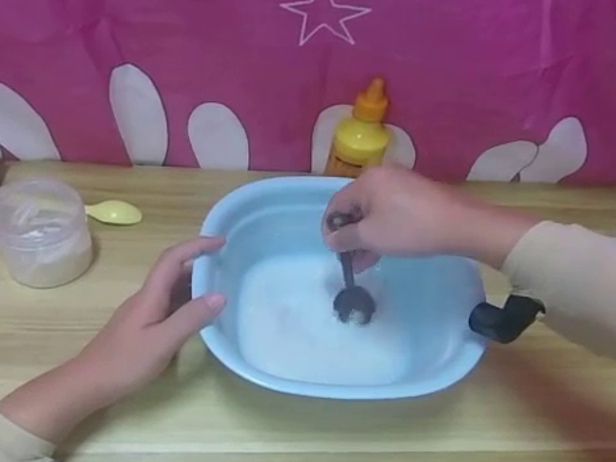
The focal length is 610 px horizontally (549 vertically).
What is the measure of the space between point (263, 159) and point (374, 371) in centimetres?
30.2

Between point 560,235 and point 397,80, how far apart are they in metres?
0.263

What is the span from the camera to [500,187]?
2.521 feet

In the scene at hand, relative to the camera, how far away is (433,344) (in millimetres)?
548

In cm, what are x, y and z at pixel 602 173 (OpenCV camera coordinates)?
(35.3, -7.7, 74.8)

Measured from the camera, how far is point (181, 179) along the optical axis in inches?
27.74

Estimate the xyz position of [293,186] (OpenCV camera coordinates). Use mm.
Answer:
(-15, -49, 598)

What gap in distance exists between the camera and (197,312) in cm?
46.7

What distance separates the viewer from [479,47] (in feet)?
1.727

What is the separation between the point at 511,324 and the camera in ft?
1.496

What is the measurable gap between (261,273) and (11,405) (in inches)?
10.25

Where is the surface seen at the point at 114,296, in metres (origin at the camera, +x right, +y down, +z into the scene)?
(-0.192, 0.072, 0.600)

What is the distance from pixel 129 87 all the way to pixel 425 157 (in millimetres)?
346

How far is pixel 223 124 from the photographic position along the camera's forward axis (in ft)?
2.168

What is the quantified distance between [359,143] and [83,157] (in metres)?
0.314

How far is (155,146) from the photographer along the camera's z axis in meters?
0.688

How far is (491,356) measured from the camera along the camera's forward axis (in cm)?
60.0
